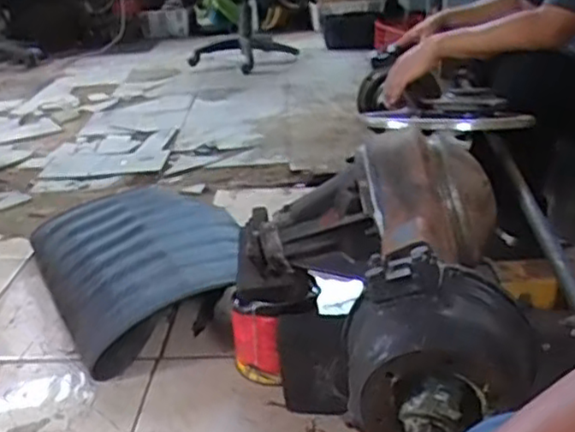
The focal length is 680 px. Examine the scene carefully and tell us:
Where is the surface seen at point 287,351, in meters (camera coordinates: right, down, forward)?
(-0.001, 0.209, 1.058)

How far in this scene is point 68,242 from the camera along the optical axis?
1528 millimetres

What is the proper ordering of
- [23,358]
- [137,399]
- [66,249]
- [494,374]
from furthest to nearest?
1. [66,249]
2. [23,358]
3. [137,399]
4. [494,374]

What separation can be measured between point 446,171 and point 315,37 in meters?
2.094

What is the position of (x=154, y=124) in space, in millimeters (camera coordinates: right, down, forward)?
(-481, -329, 2465)

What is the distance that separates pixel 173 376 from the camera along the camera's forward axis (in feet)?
3.941

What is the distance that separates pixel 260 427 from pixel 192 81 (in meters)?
1.967

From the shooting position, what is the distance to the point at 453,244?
0.914m

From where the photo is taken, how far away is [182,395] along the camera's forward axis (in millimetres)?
1146

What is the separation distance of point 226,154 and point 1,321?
936mm

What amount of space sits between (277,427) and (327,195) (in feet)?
1.239

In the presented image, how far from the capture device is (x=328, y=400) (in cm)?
107.9

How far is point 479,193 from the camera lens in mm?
948

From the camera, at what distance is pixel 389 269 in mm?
666

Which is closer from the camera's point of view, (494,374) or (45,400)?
(494,374)

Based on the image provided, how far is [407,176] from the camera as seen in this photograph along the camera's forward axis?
902 millimetres

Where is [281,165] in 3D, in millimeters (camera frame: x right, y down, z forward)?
(-19, -148, 2014)

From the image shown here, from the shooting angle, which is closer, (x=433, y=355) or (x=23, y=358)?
(x=433, y=355)

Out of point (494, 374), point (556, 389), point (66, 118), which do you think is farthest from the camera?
point (66, 118)

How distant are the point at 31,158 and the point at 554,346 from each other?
1.753 meters

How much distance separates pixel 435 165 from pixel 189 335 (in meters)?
0.622

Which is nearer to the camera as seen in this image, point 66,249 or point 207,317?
point 207,317

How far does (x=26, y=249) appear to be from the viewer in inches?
63.54
